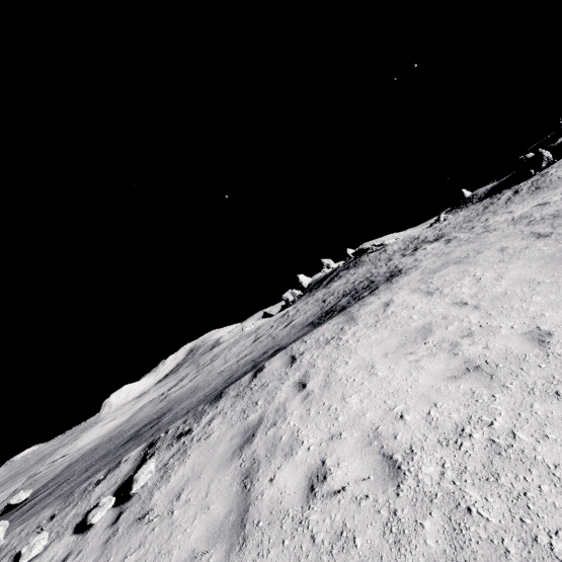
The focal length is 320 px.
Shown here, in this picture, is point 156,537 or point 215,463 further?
point 215,463

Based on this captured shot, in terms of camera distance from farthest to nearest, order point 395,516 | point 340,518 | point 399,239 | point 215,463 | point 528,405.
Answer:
point 399,239 → point 215,463 → point 528,405 → point 340,518 → point 395,516

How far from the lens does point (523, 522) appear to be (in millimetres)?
2783

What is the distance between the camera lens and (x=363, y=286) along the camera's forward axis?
1818 cm

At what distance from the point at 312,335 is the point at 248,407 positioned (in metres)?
2.83

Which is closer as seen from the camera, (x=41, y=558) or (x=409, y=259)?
(x=41, y=558)

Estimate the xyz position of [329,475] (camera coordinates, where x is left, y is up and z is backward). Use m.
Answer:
(-0.65, -2.61, -4.24)

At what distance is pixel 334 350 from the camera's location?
753cm

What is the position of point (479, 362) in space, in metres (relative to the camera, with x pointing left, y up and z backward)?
(-3.20, -1.32, -5.16)

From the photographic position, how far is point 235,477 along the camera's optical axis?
513 centimetres

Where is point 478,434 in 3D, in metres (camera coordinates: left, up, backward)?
(-2.39, -1.87, -3.84)

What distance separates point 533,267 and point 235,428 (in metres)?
7.65

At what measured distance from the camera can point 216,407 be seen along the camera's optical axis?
777cm

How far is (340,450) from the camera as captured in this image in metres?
4.55

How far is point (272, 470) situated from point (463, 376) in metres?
3.28

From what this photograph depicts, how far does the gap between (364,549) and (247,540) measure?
1566 mm

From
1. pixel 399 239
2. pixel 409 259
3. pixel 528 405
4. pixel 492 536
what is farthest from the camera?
pixel 399 239

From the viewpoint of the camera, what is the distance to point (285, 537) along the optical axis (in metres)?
3.75

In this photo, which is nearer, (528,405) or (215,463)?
(528,405)

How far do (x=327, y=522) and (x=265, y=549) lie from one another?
0.82m

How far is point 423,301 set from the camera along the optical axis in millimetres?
8371

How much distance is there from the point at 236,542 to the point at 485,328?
5413mm

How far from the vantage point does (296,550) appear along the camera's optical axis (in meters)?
3.54
